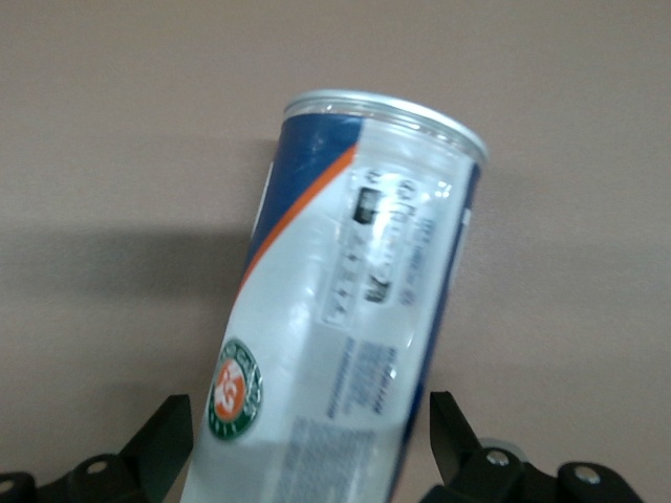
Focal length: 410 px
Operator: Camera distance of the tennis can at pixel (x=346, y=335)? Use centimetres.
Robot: around 11.6 cm
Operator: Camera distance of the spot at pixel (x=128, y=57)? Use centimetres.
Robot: around 18.3 cm
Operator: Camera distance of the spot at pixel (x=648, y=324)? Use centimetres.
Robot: around 20.1 cm
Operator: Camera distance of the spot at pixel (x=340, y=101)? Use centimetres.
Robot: around 11.8 cm
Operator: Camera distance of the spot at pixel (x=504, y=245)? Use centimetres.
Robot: around 19.6 cm
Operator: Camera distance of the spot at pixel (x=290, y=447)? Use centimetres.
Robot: around 11.5 cm
